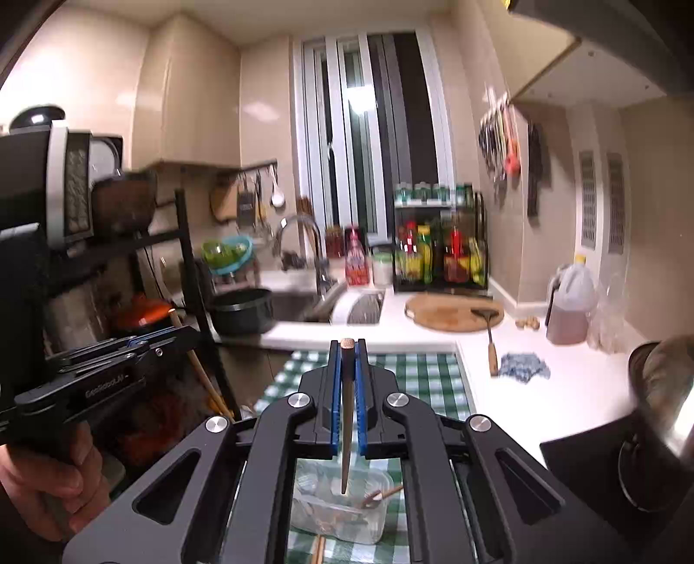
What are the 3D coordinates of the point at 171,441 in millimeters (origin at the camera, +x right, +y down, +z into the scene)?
(-594, 533, 640)

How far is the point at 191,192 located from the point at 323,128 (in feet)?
2.539

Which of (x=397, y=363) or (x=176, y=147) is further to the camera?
(x=176, y=147)

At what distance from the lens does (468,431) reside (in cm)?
6.2

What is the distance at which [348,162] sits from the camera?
126.3 cm

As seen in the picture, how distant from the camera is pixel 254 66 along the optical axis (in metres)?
1.059

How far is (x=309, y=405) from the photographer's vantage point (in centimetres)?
7.6

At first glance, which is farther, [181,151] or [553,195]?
[181,151]

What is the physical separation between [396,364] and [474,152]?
99.2 centimetres

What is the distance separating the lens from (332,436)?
0.222ft

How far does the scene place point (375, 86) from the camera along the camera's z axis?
1095 mm

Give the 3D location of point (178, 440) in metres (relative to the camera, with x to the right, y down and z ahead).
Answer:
(-0.592, 0.548, 0.676)

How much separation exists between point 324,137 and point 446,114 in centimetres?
64.6

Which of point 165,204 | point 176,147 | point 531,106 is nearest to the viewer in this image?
point 531,106

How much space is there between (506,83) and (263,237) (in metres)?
1.284

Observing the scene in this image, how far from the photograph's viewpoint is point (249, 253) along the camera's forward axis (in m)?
1.227

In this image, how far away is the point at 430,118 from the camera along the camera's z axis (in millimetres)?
1084

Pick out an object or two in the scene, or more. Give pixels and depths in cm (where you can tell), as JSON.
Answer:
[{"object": "glossy cabinets", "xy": [191, 96], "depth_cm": 78.5}, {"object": "dark window", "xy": [373, 143]}]
